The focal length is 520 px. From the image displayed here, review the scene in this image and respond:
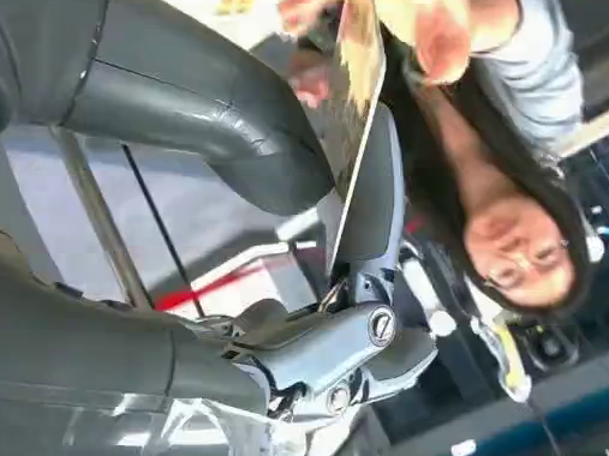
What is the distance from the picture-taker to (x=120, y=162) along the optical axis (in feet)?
8.555

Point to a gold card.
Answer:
[353, 82]

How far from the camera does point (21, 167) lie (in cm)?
226.7

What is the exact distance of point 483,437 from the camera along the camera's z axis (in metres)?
3.906

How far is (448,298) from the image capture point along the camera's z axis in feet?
6.676

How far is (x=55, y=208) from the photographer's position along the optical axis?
8.824ft

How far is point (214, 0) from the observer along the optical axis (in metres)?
0.581

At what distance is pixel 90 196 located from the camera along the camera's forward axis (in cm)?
161.6
